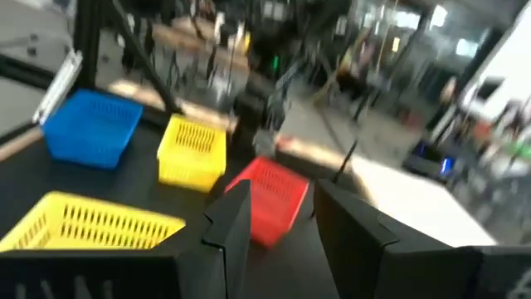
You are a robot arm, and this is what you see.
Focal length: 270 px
[request] Which gripper-frame move puts the fingers right at the yellow basket near column 70, row 221?
(A) right: 23.4 cm, up: 13.2 cm, forward: 16.5 cm (B) left: 23.4 cm, down: 13.2 cm, forward: 16.5 cm (C) left: 23.4 cm, up: 13.2 cm, forward: 16.5 cm (D) right: 23.4 cm, down: 13.2 cm, forward: 16.5 cm
[reply] (B)
[request] distance from fingertips to the red basket near column 279, row 187?
(A) 401.3 cm (B) 42.6 cm (C) 90.0 cm (D) 190.1 cm
[reply] (B)
